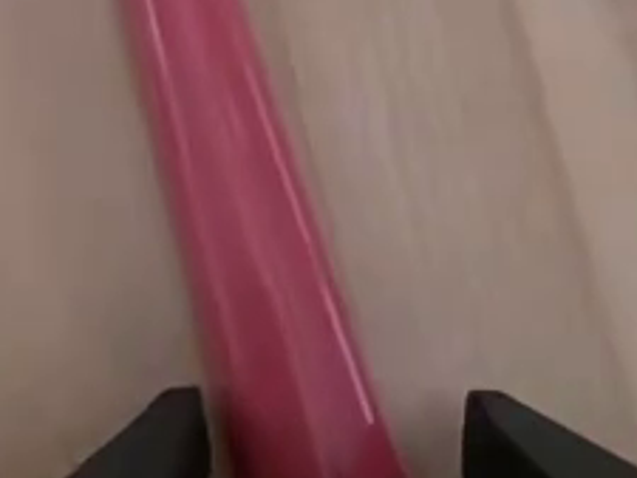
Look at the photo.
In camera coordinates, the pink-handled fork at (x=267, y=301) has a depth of 11 cm.
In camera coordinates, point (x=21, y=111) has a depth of 11 cm.
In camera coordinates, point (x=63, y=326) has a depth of 11 cm.
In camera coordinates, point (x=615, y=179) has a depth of 12 cm.
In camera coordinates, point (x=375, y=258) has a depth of 12 cm.
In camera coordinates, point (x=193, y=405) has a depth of 10 cm.
